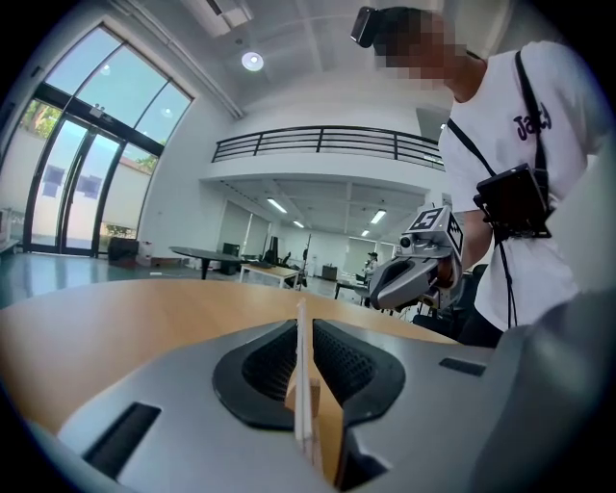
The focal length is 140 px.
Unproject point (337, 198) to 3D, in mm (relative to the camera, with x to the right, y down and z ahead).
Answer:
(793, -1356, 3611)

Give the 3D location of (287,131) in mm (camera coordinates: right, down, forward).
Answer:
(-431, -2660, 2686)

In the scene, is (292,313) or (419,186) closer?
(292,313)

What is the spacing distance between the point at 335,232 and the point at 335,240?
291mm

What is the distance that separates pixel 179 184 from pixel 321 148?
327.6cm

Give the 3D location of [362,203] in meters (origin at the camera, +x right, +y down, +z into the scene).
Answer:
(1.417, -1.210, 3.482)

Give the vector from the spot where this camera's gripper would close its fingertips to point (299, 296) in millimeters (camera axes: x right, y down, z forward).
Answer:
(-36, 127, 458)

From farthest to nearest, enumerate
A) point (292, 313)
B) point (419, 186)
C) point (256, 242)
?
1. point (256, 242)
2. point (419, 186)
3. point (292, 313)

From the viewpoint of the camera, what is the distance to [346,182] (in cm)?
274.5

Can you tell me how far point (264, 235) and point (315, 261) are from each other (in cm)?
226.5

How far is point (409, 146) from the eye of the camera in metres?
2.064

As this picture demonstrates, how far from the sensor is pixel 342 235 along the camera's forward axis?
5.253 metres

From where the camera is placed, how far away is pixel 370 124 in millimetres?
2268

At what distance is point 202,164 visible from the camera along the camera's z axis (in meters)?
2.958

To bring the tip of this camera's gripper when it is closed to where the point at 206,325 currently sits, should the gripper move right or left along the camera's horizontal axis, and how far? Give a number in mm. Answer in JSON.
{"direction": "left", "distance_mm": 206}

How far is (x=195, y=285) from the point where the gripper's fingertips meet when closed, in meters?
0.460

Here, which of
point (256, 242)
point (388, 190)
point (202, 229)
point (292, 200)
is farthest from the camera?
point (256, 242)

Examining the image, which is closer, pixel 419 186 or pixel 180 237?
pixel 419 186

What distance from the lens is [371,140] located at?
88.09 inches

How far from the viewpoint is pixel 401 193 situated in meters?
2.612

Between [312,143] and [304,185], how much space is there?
970mm

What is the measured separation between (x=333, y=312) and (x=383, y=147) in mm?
3038

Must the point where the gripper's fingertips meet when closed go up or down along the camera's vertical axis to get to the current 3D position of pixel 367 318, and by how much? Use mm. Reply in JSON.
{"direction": "down", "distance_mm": 174}

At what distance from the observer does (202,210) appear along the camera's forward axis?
3382mm

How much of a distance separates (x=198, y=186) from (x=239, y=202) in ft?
5.276

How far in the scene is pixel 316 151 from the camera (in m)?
2.426

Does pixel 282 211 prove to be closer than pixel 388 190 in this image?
No
